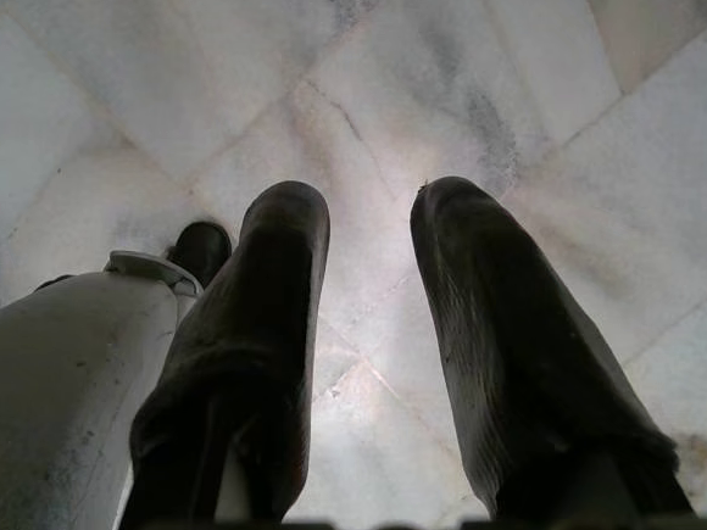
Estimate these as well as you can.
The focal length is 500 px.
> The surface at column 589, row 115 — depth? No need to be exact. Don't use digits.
six hundred forty-six millimetres
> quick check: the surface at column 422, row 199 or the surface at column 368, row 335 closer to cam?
the surface at column 422, row 199
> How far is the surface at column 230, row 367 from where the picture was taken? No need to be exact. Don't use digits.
eighty-four millimetres
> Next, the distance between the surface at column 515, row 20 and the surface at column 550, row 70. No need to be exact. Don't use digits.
seventy-eight millimetres
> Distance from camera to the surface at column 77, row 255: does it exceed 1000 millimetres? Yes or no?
no
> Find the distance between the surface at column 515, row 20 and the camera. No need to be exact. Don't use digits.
six hundred fourteen millimetres
